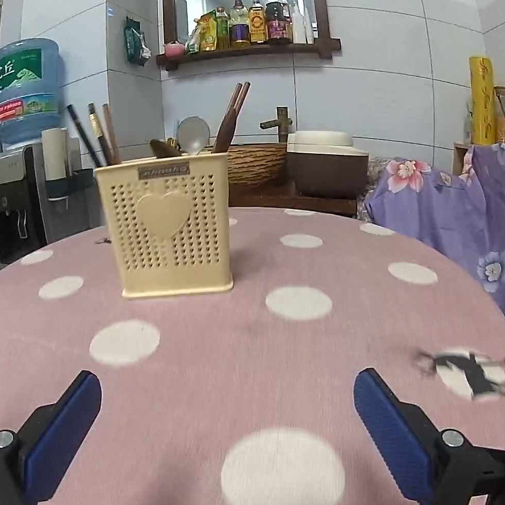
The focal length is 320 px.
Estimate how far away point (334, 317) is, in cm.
29.9
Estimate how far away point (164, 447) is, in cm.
17.6
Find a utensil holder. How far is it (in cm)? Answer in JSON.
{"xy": [165, 209], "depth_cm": 31.4}
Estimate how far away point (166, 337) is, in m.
0.287
